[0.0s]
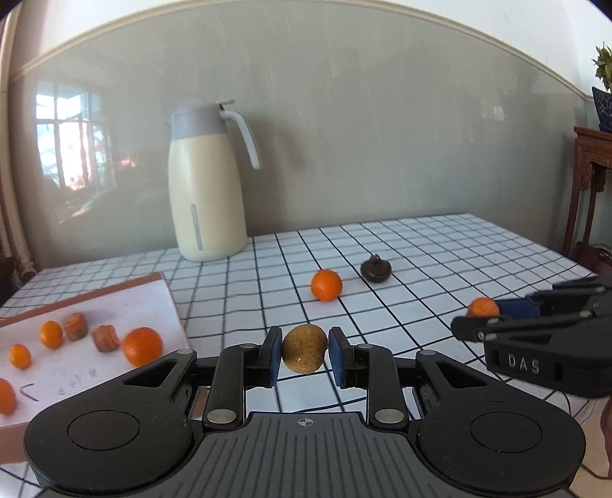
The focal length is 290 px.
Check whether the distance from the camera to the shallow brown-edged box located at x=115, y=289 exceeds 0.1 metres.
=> yep
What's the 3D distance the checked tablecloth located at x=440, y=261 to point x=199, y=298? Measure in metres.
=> 0.380
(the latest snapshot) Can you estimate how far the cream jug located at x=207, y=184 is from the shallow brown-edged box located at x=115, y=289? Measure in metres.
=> 0.226
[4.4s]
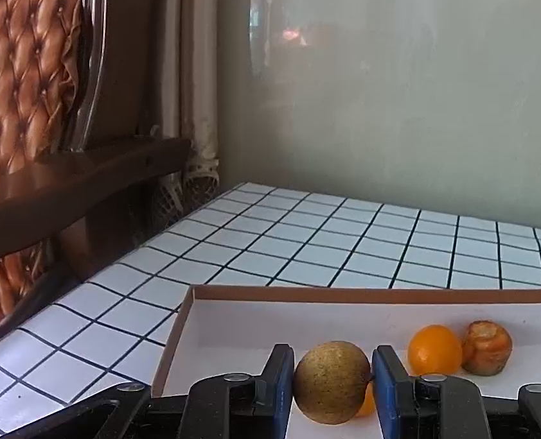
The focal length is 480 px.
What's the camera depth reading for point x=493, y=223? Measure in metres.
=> 0.537
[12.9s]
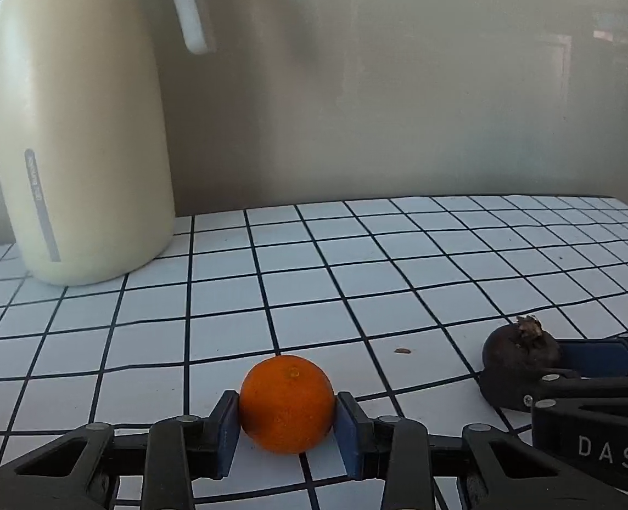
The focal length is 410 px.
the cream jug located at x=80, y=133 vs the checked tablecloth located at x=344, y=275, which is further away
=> checked tablecloth
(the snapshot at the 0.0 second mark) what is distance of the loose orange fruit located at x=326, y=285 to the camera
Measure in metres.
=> 0.344
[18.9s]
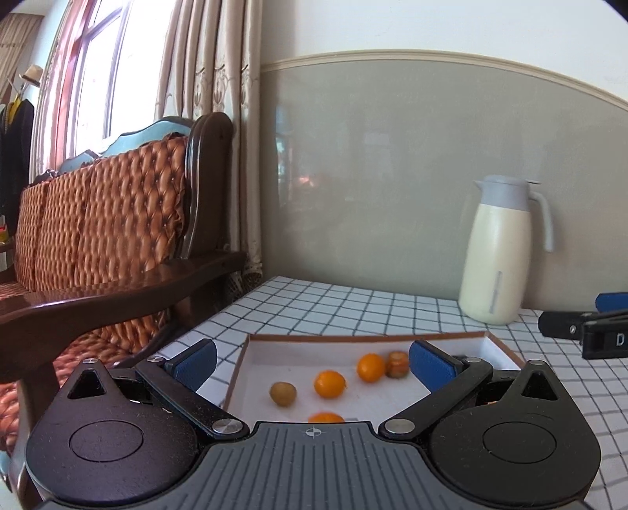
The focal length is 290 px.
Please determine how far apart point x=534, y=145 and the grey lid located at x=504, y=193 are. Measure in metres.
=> 0.220
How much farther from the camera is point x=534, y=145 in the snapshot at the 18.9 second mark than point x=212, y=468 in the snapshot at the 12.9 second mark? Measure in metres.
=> 0.388
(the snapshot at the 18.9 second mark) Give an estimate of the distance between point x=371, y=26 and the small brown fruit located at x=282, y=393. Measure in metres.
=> 0.810
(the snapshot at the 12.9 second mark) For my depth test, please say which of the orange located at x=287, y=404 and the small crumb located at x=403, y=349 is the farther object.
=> small crumb
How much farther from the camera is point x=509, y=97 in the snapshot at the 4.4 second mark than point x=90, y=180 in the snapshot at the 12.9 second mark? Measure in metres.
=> 0.295
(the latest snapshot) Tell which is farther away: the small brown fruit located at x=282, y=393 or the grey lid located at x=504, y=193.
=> grey lid
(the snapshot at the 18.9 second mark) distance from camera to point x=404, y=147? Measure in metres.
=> 0.596
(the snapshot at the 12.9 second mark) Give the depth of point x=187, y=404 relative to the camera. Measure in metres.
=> 0.176
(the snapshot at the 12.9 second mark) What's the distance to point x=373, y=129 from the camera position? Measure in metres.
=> 0.415
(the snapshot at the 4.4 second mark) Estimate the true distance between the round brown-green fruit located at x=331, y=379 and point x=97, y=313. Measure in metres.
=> 0.267
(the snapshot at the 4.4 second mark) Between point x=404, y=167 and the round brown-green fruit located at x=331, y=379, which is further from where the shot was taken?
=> point x=404, y=167
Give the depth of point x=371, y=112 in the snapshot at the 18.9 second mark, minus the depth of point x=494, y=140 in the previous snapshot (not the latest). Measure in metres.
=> 0.149
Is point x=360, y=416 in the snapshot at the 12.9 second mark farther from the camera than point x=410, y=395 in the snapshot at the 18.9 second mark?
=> nope
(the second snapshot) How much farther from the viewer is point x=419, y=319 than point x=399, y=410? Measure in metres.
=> 0.202
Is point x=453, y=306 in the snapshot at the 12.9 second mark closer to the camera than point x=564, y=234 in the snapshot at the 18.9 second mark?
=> yep
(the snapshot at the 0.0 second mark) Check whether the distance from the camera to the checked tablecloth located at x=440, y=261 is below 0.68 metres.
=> yep
